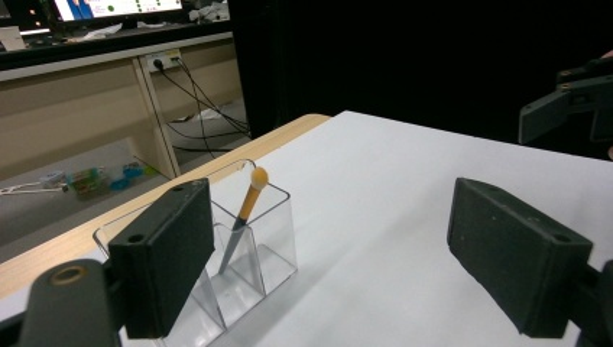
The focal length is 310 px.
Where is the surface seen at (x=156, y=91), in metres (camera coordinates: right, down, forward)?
(-0.736, -0.404, 1.540)

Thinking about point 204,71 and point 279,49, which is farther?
point 204,71

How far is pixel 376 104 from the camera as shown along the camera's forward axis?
1.228 m

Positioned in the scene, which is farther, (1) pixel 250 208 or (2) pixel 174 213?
(1) pixel 250 208

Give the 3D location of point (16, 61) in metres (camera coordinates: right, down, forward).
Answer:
(-0.734, -0.285, 0.791)

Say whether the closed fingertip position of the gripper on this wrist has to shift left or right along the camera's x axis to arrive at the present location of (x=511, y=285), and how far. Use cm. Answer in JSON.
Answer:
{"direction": "right", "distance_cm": 3.7}

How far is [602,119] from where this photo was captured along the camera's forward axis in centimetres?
21.6

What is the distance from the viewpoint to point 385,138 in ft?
1.731

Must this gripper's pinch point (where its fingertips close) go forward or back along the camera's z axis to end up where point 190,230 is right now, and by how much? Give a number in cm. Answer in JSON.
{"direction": "back", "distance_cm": 3.9}

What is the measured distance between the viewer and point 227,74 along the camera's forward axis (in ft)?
5.884

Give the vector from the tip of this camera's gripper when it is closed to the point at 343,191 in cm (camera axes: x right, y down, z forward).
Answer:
(3.8, 1.5, 29.0)

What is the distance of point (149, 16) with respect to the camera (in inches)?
66.35

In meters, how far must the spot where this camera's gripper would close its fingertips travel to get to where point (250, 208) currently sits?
0.107

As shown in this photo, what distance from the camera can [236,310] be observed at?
0.251 m

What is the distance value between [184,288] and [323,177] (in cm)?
36.8

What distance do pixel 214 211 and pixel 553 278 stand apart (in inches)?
9.42

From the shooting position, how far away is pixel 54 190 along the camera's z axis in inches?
70.27

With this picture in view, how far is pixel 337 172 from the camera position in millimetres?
444

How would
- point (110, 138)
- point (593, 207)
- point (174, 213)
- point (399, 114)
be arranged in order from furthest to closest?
1. point (110, 138)
2. point (399, 114)
3. point (593, 207)
4. point (174, 213)

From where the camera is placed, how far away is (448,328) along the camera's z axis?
0.237m

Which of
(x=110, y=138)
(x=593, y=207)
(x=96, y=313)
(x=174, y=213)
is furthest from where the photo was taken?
(x=110, y=138)

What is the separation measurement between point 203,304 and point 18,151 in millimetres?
1489

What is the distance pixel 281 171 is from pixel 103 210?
1.516 m

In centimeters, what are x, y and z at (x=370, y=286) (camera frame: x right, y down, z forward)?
(5.7, 10.0, 27.5)

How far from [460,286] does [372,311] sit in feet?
0.267

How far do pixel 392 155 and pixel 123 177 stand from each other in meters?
1.772

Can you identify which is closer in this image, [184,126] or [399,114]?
[399,114]
